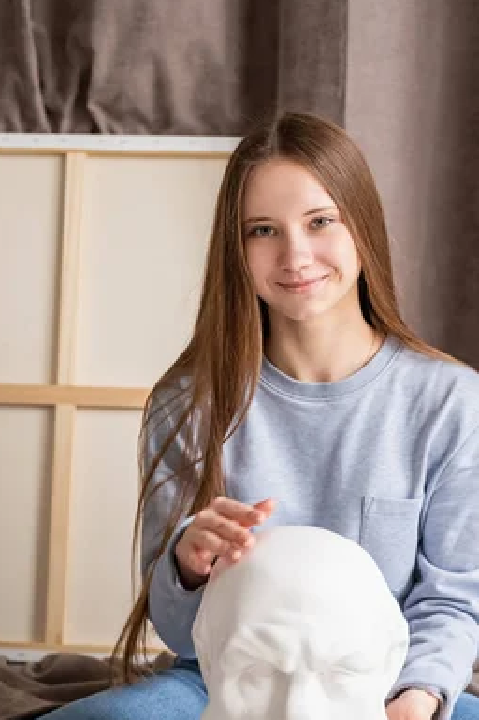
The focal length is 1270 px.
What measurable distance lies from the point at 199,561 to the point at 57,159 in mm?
1478

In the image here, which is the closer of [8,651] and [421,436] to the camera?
[421,436]

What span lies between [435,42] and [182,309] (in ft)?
2.47

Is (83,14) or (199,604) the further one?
(83,14)

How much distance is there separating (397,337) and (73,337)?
1.01 meters

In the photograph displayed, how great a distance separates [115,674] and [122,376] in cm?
80

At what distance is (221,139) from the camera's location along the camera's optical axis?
8.80ft

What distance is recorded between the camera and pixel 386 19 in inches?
102

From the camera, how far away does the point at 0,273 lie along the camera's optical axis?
2.72 metres

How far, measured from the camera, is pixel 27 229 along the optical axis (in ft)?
8.96

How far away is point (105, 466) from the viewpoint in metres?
2.64

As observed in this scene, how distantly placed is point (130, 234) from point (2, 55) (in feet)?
1.57

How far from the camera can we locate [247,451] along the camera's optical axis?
176cm

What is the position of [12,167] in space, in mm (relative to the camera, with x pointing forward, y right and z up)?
(2737, -483, 409)

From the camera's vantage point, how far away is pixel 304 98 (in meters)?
2.63

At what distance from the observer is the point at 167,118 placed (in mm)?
2741

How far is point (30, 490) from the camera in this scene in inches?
104

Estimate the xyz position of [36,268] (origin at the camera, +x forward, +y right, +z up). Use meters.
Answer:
(2.72, -0.43, 0.19)

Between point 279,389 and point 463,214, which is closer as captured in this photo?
point 279,389

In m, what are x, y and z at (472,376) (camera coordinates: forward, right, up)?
(1.84, 0.34, -0.02)

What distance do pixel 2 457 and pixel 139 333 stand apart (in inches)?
15.2
